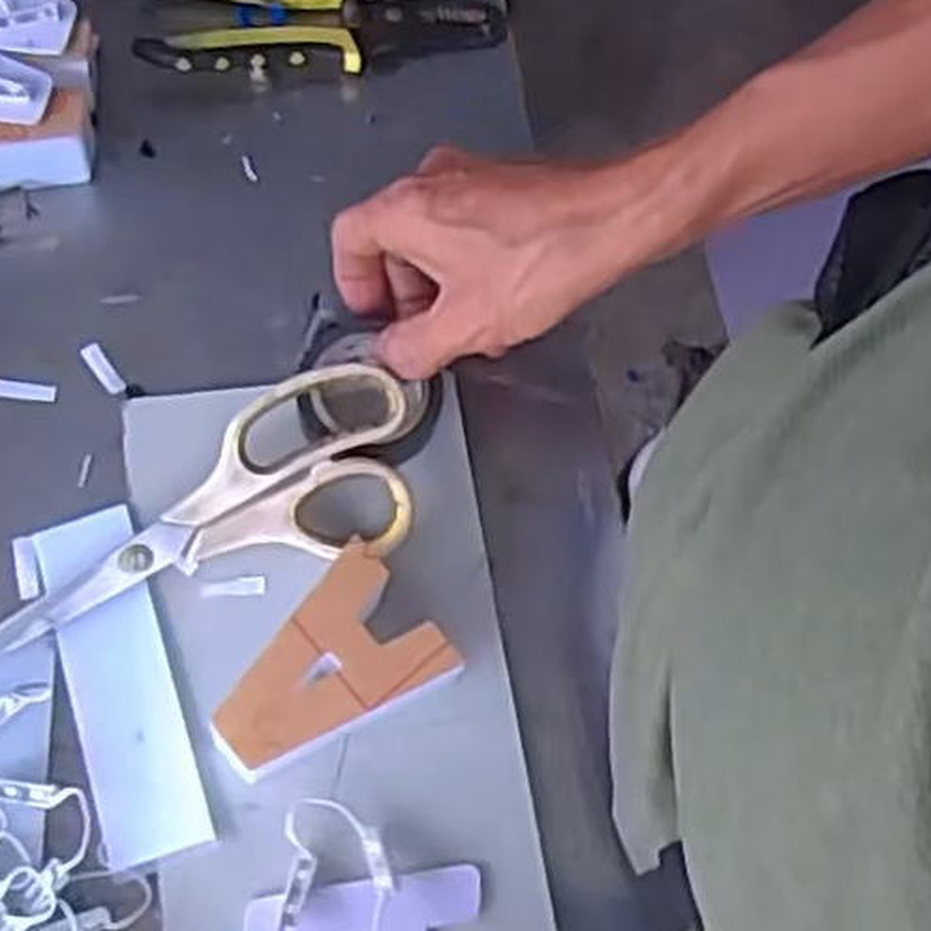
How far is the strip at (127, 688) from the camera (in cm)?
47.3
